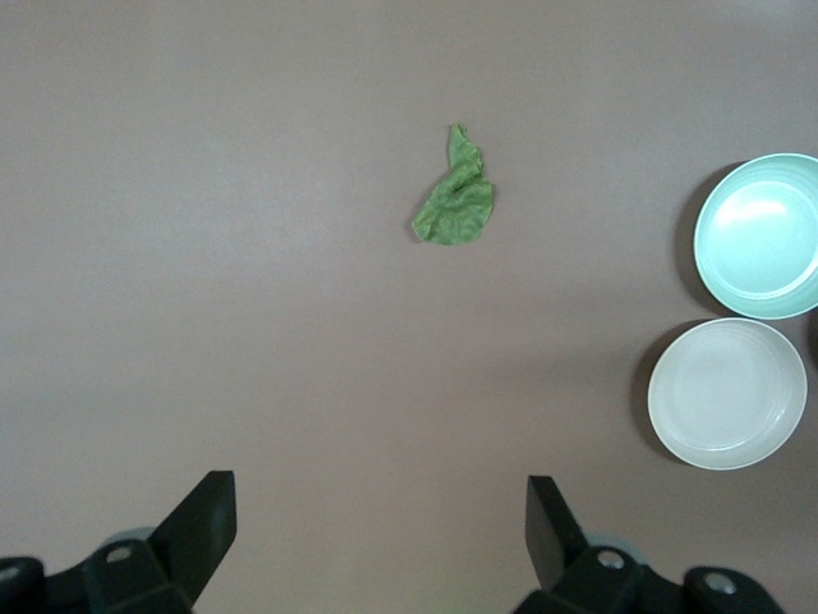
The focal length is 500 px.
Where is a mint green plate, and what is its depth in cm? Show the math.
Position in the image: (757, 227)
Opposite edges: (756, 159), (756, 317)
Apparent span = 317 - 159 = 158 px
Real span ≈ 19.2 cm
Depth = focal length · real span / apparent span = 500 · 19.2 / 158 = 60.8 cm
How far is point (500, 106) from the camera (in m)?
0.601
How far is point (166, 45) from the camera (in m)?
0.597
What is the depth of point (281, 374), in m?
0.649
